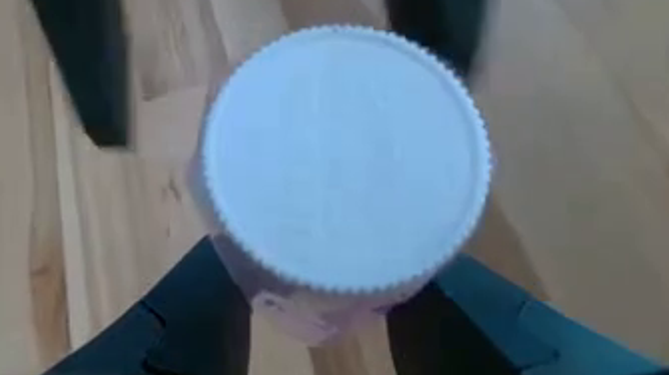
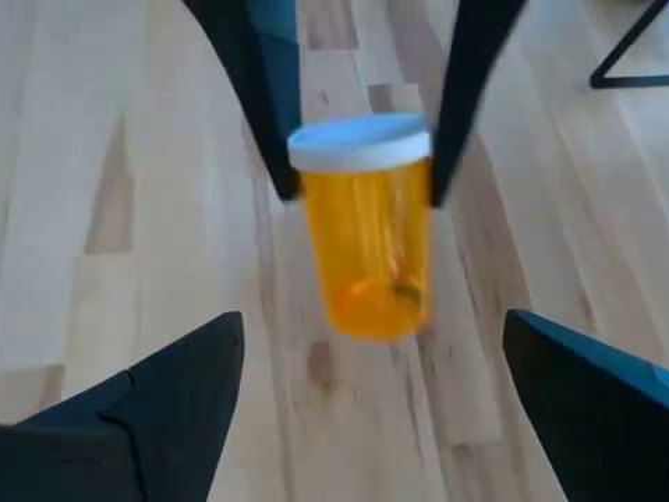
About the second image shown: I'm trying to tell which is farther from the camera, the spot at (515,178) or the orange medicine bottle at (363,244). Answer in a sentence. Of the pair the spot at (515,178) and the orange medicine bottle at (363,244), the one farther out is the spot at (515,178).
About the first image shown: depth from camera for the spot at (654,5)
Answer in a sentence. Along the camera's viewing axis, the spot at (654,5) is 299 millimeters out.
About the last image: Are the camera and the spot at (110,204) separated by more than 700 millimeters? no
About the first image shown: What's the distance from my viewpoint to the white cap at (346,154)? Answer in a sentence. The white cap at (346,154) lies at roughly 61 millimeters from the camera.
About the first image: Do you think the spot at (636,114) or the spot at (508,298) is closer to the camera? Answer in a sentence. Measured from the camera, the closer of the spot at (636,114) and the spot at (508,298) is the spot at (508,298).
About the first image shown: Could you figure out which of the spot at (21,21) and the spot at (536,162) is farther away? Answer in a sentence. Of the spot at (21,21) and the spot at (536,162), the one farther from the camera is the spot at (21,21).
